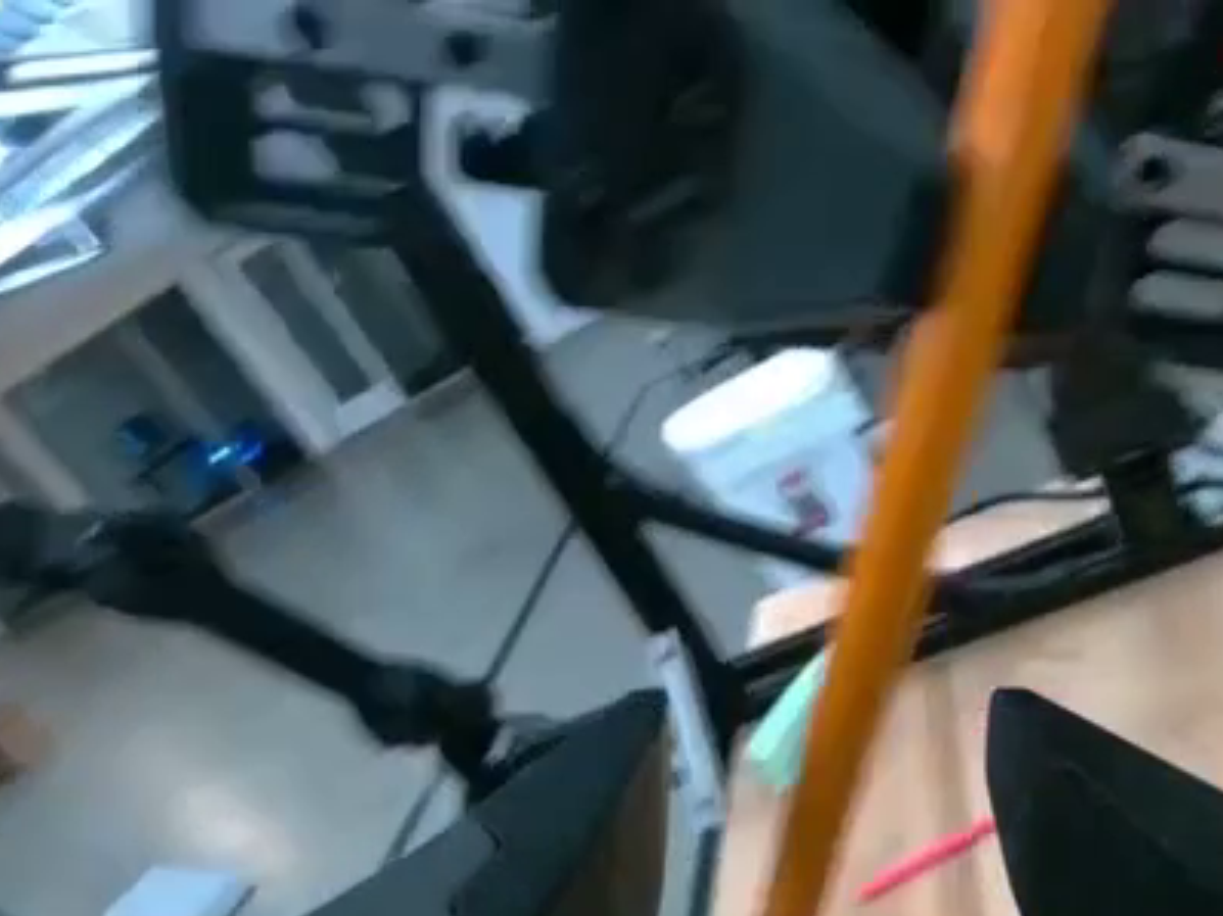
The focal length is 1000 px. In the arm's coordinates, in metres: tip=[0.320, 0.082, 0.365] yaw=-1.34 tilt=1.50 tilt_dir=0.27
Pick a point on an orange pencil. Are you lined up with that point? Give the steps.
Orange pencil: at (1022, 93)
Going straight down, the gripper lands: below the image
Error right in the image ~ 0.040 m
Error up in the image ~ -0.014 m, after correcting for the viewing angle (in raw pixels, the point is above the landing spot)
Image right, in the arm's axes = (cos(yaw), sin(yaw)) = (cos(-1.34), sin(-1.34)) = (0.229, -0.973)
Image up, in the arm's axes = (-sin(yaw), cos(yaw)) = (0.973, 0.229)
Move = error right * image right + error up * image up = 0.040 * (0.229, -0.973) + (-0.014) * (0.973, 0.229) = (-0.004, -0.042) m
Goal = tip + move = (0.320, 0.082) + (-0.004, -0.042) = (0.316, 0.040) m
Length of the move = sqrt((-0.004)**2 + (-0.042)**2) = 0.042 m
Lined up (within 0.02 m)? 0.042 >= 0.02, so no
